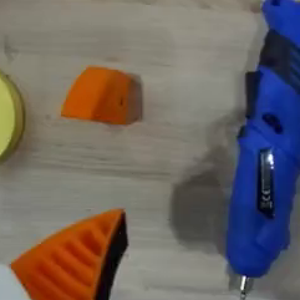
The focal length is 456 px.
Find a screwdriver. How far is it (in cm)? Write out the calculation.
Pixel: (275, 137)
Edges: (255, 279), (295, 0)
Span in pixels = √((295 - 255)² + (279 - 0)²) = 282 px
Physical span ≈ 20.4 cm
Depth = focal length × physical span / span in pixels = 456 × 20.4 / 282 = 33.0 cm
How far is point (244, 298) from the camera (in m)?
0.370
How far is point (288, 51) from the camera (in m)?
0.322
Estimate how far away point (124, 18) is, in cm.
35.9
